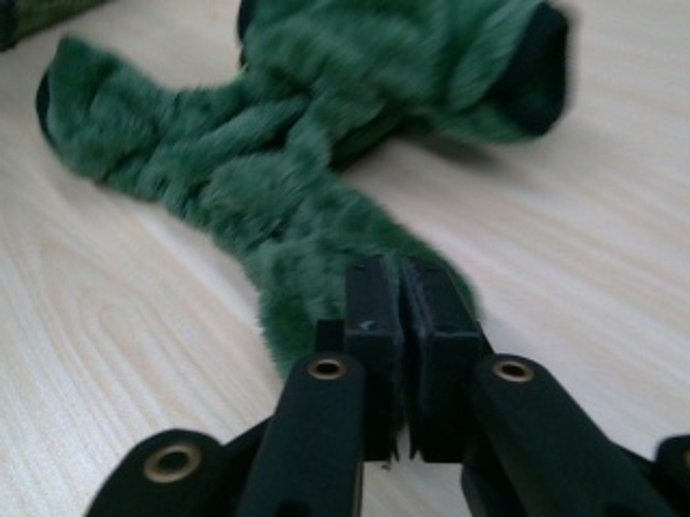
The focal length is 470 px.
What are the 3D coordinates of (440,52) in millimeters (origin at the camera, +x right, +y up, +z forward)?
(38, 81, 183)

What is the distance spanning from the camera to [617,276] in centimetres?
18.1

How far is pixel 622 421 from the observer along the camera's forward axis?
15.1 cm

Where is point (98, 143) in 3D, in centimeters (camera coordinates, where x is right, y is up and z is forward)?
(-11.3, 5.3, 21.3)

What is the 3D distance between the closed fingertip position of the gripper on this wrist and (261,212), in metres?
0.08

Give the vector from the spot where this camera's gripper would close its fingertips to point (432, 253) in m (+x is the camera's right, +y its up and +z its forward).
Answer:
(0.021, 0.008, 0.046)

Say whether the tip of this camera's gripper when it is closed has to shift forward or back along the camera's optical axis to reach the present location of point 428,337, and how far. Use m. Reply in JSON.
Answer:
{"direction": "back", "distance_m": 0.037}

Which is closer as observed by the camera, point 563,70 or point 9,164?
point 563,70

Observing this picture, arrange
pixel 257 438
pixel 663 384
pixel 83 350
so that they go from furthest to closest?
1. pixel 83 350
2. pixel 663 384
3. pixel 257 438

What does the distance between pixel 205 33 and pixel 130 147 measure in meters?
0.13

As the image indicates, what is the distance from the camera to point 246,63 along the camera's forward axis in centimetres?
20.8

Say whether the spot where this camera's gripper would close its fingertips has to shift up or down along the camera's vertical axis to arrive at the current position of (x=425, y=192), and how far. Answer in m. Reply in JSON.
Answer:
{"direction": "up", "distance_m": 0.036}

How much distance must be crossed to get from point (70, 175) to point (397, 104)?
16.9cm

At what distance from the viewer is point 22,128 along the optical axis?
0.27 meters

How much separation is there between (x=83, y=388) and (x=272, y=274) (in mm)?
84

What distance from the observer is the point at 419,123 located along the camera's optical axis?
0.777 ft

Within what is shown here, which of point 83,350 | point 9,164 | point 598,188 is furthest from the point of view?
point 9,164

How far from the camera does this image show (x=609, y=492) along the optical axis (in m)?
0.05

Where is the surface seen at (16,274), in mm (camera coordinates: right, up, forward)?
(-145, -7, 205)

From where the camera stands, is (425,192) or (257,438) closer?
(257,438)

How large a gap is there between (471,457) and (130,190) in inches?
8.01

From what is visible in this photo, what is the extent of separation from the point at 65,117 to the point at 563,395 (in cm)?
23.1

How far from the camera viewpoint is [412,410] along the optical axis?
0.266 ft

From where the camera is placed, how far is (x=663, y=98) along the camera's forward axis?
235 mm

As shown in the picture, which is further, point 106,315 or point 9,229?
point 9,229

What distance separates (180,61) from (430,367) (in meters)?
0.28

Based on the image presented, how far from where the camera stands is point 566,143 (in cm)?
22.3
